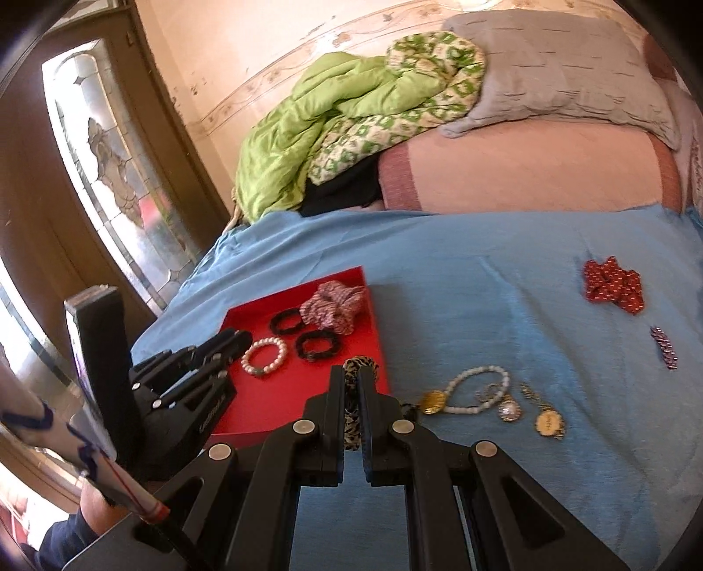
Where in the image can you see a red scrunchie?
(613, 286)

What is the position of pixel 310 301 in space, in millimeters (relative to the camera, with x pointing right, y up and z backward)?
(-49, 3, -371)

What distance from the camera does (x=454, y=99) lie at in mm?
406

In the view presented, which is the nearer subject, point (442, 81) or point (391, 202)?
point (442, 81)

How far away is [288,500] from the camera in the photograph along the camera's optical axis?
2.04 inches

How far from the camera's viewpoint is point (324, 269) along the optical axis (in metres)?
0.495

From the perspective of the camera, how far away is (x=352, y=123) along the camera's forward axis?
23.53 inches

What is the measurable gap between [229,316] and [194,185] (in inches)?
38.19

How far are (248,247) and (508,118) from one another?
2.426 feet

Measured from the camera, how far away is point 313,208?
702 millimetres

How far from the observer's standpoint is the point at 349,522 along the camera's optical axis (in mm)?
164

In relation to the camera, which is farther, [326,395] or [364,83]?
[364,83]

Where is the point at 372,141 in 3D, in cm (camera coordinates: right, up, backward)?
(6.0, 37.4, -54.3)

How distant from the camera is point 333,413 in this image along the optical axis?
87 mm

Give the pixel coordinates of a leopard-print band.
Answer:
(356,364)

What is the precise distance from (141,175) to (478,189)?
121.6 cm

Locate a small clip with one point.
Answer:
[664,347]

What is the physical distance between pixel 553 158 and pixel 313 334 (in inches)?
22.42

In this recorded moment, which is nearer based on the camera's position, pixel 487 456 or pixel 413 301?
pixel 487 456

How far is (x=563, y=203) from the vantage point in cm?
39.2
